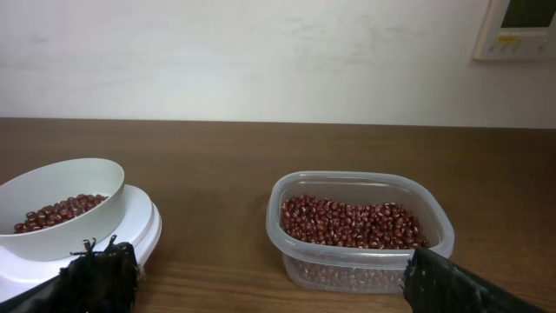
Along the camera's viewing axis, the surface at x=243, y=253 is 31.3 cm out.
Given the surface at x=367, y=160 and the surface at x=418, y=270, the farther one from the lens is the surface at x=367, y=160.
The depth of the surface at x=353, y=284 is 25.4 cm.
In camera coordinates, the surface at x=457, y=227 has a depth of 34.4 cm.
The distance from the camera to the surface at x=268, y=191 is 41.0 cm.
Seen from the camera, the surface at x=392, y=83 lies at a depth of 57.2 cm.
